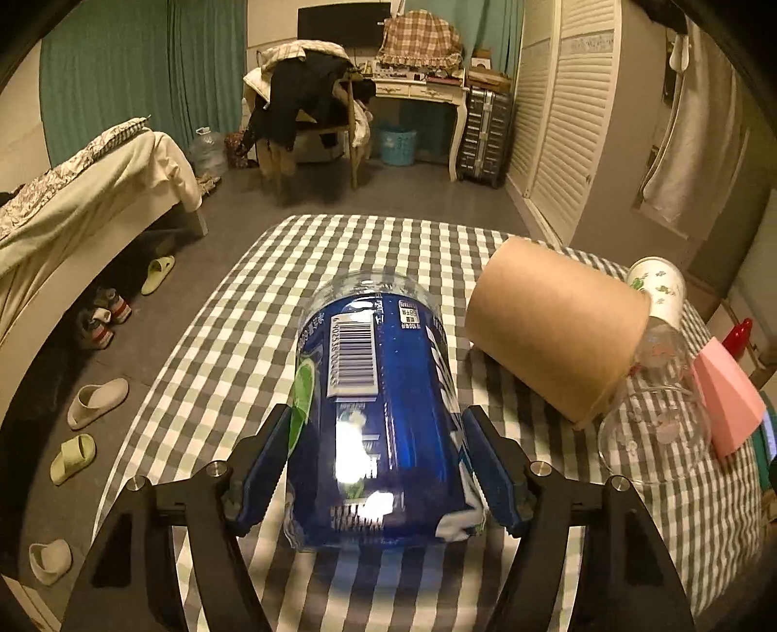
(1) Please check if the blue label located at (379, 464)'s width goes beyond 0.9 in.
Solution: yes
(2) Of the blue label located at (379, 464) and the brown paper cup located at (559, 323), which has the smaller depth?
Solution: blue label
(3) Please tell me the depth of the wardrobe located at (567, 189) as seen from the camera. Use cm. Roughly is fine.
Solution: 100
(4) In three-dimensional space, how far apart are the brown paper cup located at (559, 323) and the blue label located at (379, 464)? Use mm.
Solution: 101
